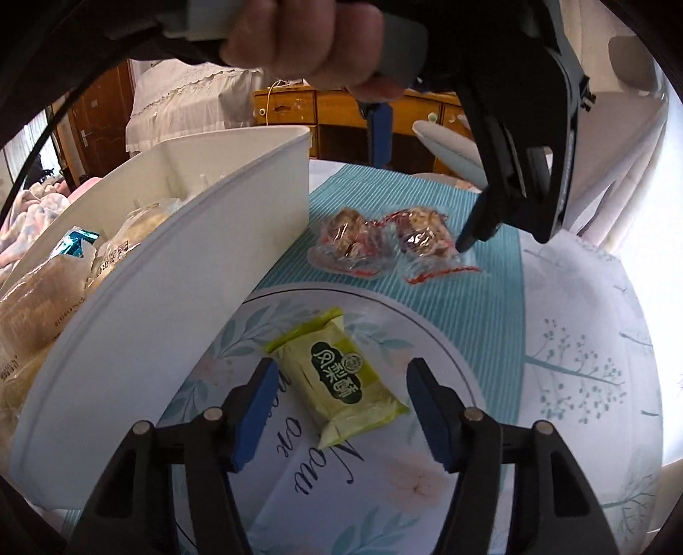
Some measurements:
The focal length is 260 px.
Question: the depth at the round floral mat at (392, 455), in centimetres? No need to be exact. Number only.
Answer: 11

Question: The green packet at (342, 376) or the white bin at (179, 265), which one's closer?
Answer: white bin

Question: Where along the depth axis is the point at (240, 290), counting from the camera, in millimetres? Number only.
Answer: 162

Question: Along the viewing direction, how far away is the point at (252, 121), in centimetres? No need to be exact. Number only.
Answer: 105

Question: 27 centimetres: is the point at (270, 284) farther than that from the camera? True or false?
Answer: false

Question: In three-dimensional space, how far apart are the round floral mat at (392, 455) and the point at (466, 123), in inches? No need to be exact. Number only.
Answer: 35

